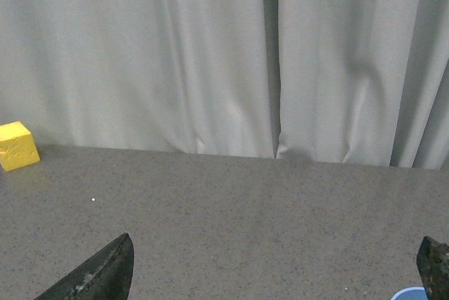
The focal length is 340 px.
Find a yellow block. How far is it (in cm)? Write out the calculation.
Location: (12, 140)
Edge pixels: (5, 125), (20, 167)
Size in pixels = √((20 − 5)² + (167 − 125)²) = 45 px
Actual size ≈ 7.9 cm
Distance = focal length × actual size / size in pixels = 340 × 7.9 / 45 = 59.7 cm
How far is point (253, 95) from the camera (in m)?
0.608
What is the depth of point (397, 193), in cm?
62.1
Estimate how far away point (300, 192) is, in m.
0.603
